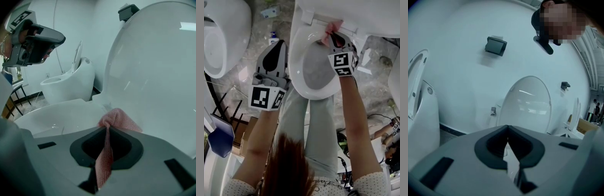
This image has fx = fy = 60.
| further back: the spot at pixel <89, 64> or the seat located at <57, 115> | spot at pixel <89, 64> |
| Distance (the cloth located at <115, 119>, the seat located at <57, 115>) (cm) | 16 |
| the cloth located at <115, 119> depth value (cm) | 11 |
